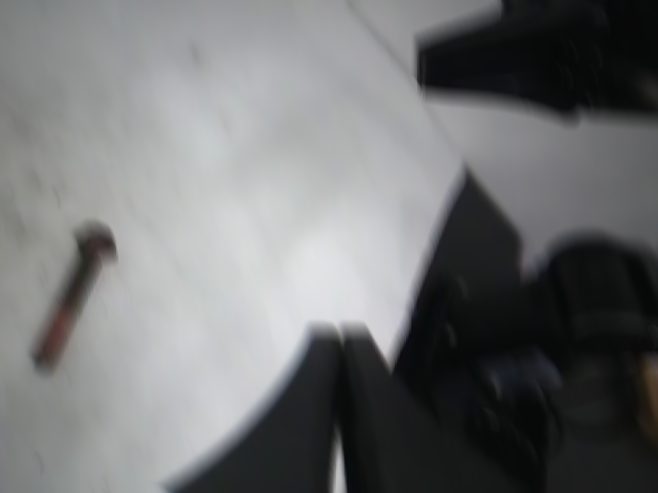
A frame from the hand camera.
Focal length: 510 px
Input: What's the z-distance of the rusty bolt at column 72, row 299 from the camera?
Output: roughly 0.253 metres
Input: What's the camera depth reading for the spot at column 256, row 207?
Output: roughly 0.394 metres
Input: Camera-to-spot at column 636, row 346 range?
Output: roughly 0.377 metres
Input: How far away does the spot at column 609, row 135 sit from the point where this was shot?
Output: roughly 0.593 metres
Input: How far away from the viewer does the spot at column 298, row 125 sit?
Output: roughly 0.498 metres
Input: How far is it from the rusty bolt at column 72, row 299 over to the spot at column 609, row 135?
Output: roughly 0.581 metres
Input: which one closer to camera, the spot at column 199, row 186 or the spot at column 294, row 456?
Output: the spot at column 294, row 456
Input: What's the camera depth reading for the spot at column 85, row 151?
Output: roughly 0.308 metres
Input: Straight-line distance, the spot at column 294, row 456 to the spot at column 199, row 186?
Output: roughly 0.313 metres
